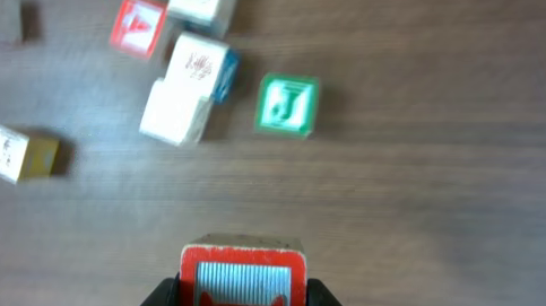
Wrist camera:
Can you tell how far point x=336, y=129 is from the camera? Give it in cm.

23.2

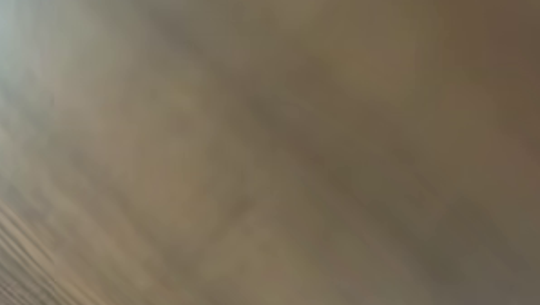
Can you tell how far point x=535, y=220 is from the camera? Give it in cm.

35.4

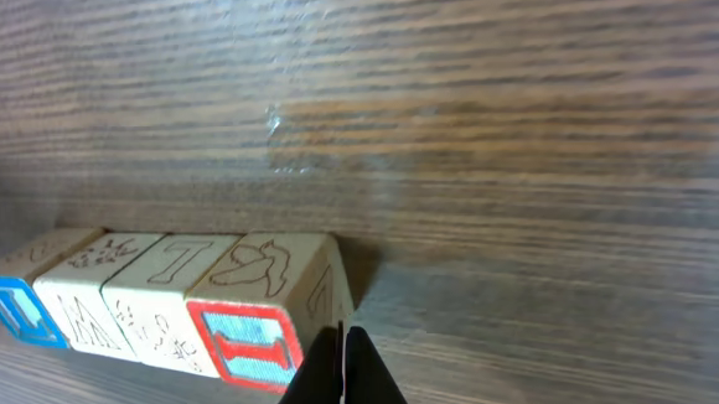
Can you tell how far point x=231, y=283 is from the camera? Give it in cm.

9.5

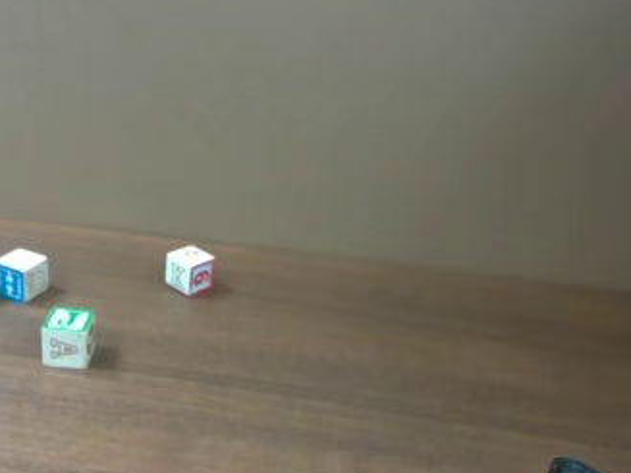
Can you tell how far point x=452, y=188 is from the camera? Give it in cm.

63.7

